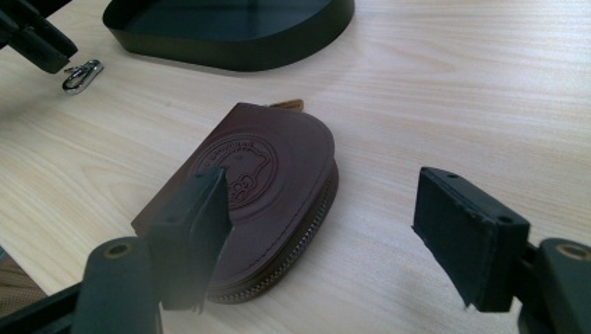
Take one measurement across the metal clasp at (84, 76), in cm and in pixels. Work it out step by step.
Actual size: about 4.1 cm
Edges: (63, 84), (101, 70)
Apparent size = sqrt((101 - 63)^2 + (84 - 70)^2) = 40 px
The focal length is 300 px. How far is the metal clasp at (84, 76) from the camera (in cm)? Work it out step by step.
Distance = focal length * actual size / apparent size = 300 * 4.1 / 40 = 30.8 cm
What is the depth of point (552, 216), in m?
0.14
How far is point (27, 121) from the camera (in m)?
0.30
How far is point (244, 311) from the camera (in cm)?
14.5
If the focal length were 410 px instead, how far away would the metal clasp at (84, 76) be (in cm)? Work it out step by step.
Distance = focal length * actual size / apparent size = 410 * 4.1 / 40 = 42.0 cm
